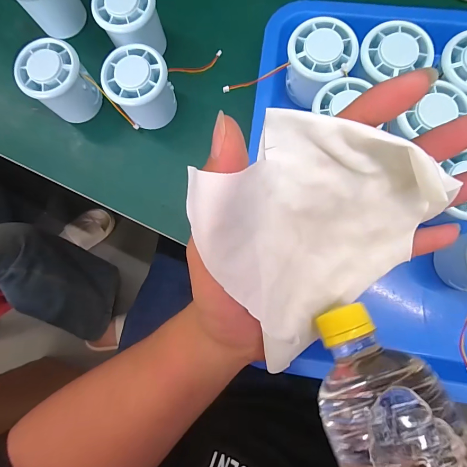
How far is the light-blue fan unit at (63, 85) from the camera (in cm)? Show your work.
Endpoints: (19, 52), (101, 107)
Real size ≈ 9.7 cm
Apparent size = √((101 − 19)² + (107 − 52)²) = 99 px
Focal length ≈ 310 px
Distance from the camera = focal length × real size ÷ apparent size = 310 × 9.7 ÷ 99 = 30.4 cm
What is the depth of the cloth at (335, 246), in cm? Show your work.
Endpoints: (264, 357), (460, 182)
Real size ≈ 13.7 cm
Apparent size = √((460 − 264)² + (357 − 182)²) = 263 px
Distance from the camera = focal length × real size ÷ apparent size = 310 × 13.7 ÷ 263 = 16.1 cm
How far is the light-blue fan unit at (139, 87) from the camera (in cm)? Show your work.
Endpoints: (140, 43), (141, 128)
Real size ≈ 8.0 cm
Apparent size = √((141 − 140)² + (128 − 43)²) = 85 px
Distance from the camera = focal length × real size ÷ apparent size = 310 × 8.0 ÷ 85 = 29.2 cm
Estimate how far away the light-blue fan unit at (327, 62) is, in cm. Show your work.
Endpoints: (310, 18), (310, 109)
Real size ≈ 8.2 cm
Apparent size = 109 − 18 = 91 px
Distance from the camera = focal length × real size ÷ apparent size = 310 × 8.2 ÷ 91 = 27.9 cm
